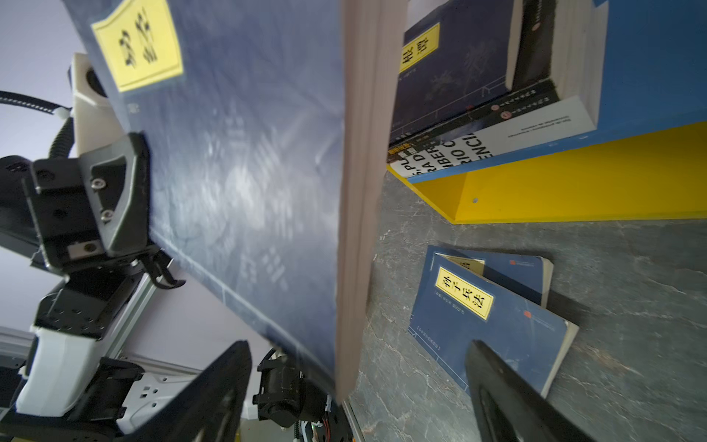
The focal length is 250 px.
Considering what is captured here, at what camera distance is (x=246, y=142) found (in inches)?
2.81

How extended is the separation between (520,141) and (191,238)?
0.280 m

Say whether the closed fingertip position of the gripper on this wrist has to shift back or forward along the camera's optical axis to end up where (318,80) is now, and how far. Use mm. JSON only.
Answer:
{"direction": "back", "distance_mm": 45}

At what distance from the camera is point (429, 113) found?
0.866 ft

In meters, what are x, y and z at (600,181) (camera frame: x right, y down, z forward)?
(0.296, -0.036, 0.300)

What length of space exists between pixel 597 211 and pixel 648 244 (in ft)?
0.172

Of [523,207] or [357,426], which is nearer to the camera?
[523,207]

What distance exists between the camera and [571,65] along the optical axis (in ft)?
0.653

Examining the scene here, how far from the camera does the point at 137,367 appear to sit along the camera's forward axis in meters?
0.396

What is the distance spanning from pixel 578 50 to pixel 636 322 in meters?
0.240

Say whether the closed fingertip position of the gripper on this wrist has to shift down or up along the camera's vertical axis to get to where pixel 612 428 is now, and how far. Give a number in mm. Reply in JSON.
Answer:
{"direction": "down", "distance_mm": 129}

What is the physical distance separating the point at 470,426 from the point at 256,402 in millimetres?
321

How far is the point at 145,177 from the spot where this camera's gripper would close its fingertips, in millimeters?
147

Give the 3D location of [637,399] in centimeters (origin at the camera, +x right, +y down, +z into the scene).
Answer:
(24.4, 15.3, 21.5)

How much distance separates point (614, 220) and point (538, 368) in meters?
0.179

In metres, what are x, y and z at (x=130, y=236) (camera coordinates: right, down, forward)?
(-0.147, 0.014, 0.160)

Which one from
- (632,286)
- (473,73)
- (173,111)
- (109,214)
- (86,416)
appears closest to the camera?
(173,111)

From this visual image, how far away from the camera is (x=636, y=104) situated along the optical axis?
19.0 centimetres

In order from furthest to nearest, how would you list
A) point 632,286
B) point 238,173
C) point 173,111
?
1. point 632,286
2. point 173,111
3. point 238,173

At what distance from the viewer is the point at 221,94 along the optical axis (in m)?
0.076

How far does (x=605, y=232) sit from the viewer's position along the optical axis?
285mm

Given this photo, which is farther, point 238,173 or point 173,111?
point 173,111

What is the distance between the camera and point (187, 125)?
0.098 meters

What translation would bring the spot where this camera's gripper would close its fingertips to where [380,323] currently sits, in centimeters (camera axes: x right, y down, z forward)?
(4.7, 15.3, 39.4)

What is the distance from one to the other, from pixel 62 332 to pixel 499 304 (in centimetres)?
46.6

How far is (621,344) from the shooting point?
0.236 m
